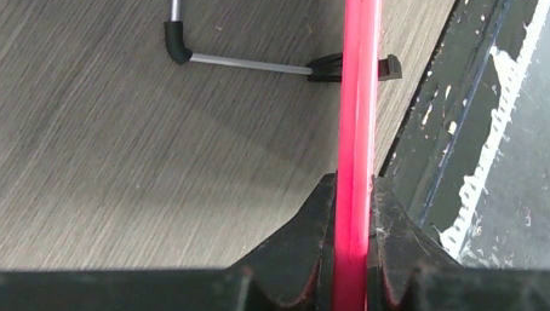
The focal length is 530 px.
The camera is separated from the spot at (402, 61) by 42.5 cm.
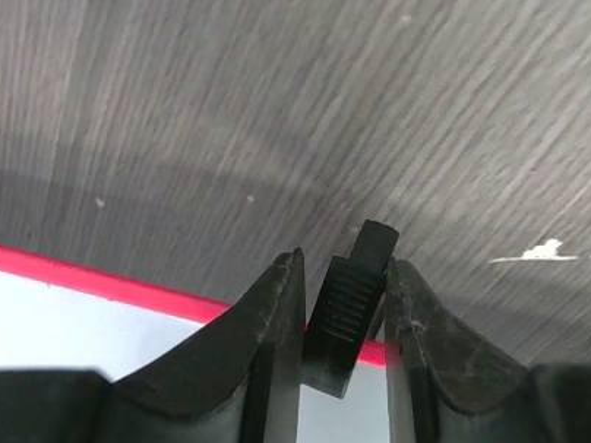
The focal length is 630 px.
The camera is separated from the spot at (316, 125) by 15.8 cm.
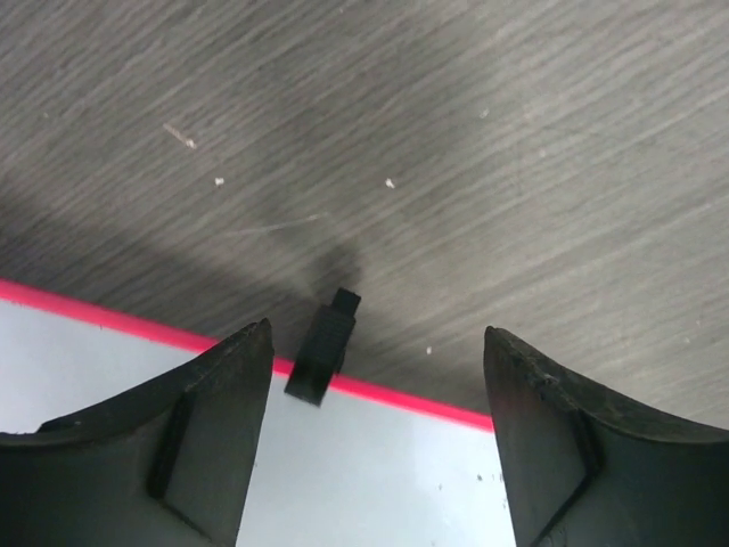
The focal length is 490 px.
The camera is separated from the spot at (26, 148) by 16.0 cm.
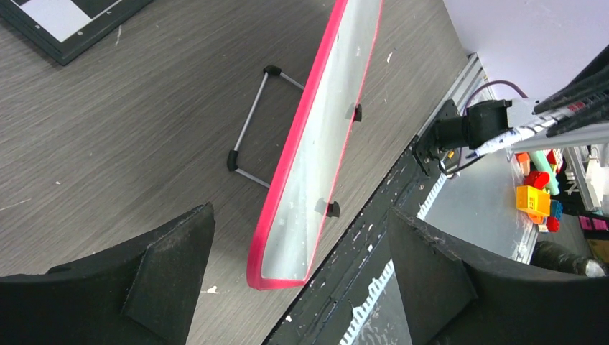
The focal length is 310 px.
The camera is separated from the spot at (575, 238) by 383.0 cm.
